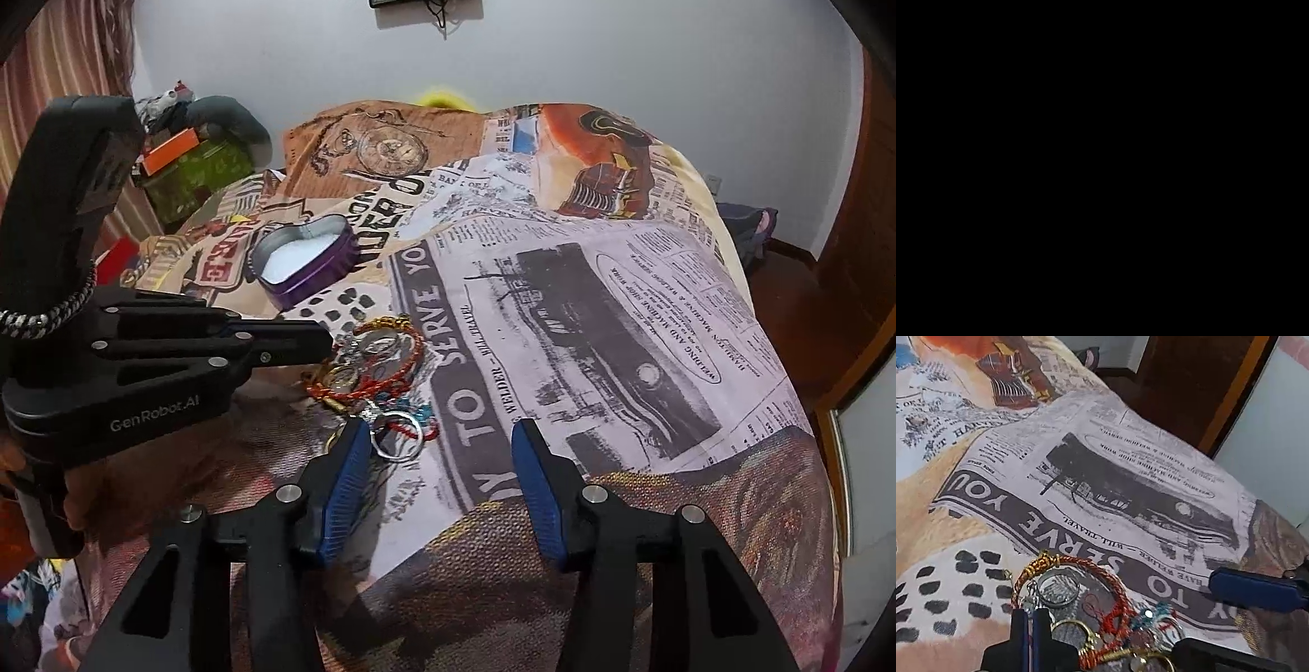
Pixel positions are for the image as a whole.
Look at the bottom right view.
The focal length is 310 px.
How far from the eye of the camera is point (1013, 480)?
0.20 meters

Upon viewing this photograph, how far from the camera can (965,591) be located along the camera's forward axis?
0.13 meters

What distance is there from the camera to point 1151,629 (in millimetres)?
142

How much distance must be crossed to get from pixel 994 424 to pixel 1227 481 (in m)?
0.24

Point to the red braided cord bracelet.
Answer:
(1117, 582)

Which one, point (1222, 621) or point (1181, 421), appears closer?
point (1222, 621)

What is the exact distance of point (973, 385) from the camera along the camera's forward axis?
363 millimetres

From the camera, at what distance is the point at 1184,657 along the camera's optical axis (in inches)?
4.76

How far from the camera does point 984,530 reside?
0.521 feet

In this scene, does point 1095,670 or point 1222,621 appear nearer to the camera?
point 1095,670

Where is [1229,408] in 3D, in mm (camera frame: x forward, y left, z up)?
(1111, -519, 384)

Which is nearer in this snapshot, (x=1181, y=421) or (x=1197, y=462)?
(x=1197, y=462)

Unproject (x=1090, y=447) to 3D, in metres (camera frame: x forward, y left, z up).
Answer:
(0.283, 0.010, 0.052)

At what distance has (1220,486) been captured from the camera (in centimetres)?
29.9

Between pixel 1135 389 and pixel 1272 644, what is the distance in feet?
7.09

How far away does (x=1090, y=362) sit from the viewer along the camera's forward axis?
1.49 metres

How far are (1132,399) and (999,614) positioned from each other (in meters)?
2.05

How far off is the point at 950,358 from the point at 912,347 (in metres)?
0.13
